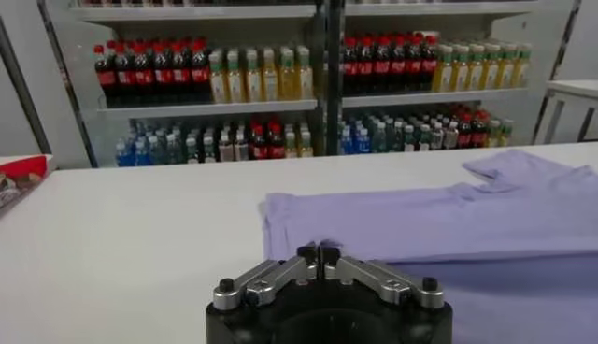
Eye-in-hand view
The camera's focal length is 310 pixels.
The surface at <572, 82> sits 1.224m from the camera.
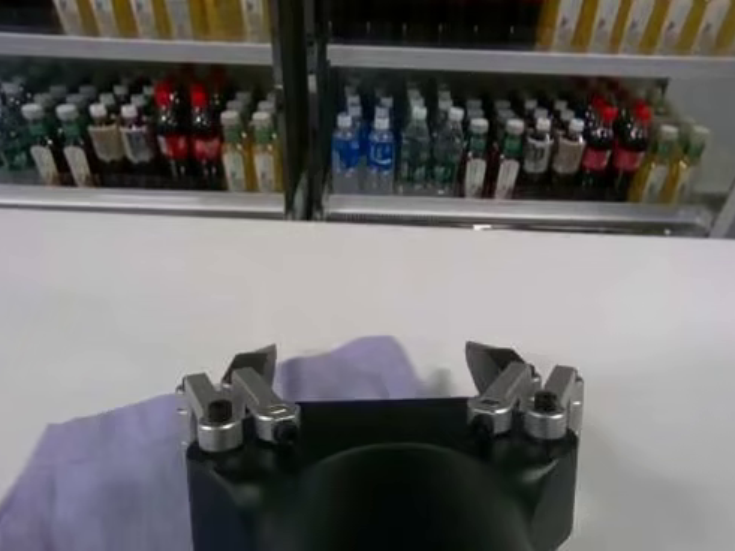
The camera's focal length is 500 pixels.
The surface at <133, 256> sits 0.297m from the camera.
